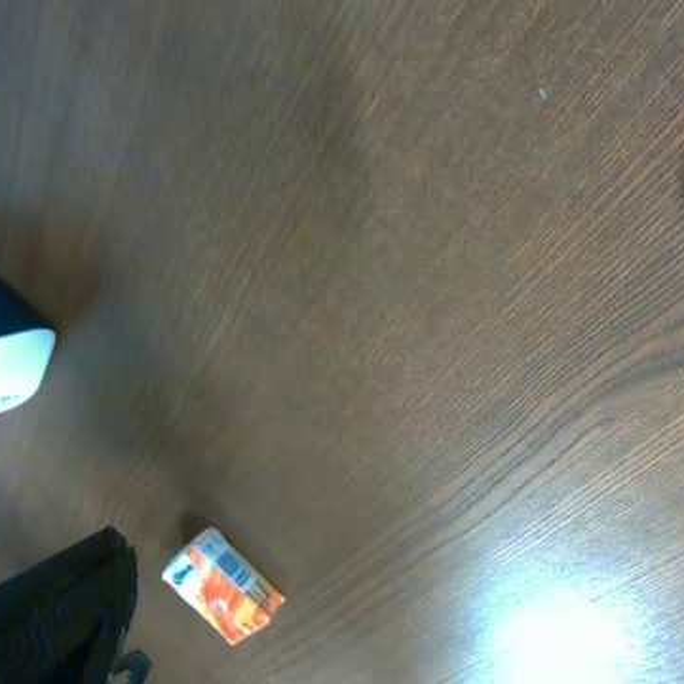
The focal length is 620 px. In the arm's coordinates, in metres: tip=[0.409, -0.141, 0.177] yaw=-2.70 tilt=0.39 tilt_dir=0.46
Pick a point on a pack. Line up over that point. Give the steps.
Pack: at (225, 584)
Spot straight below the gripper: (603, 250)
Offset right in the picture: about -0.222 m
Offset up in the picture: about -0.258 m
Picture right, in the arm's axes = (cos(yaw), sin(yaw)) = (cos(-2.70), sin(-2.70)) = (-0.904, -0.427)
Picture up, in the arm's axes = (-sin(yaw), cos(yaw)) = (0.427, -0.904)
Move = offset right * picture right + offset up * picture up = -0.222 * (-0.904, -0.427) + (-0.258) * (0.427, -0.904) = (0.091, 0.328) m
Goal = tip + move = (0.409, -0.141) + (0.091, 0.328) = (0.500, 0.187) m
Distance to move = sqrt(0.091^2 + 0.328^2) = 0.340 m
Lined up before the move (within 0.02 m)? 0.340 >= 0.02, so no
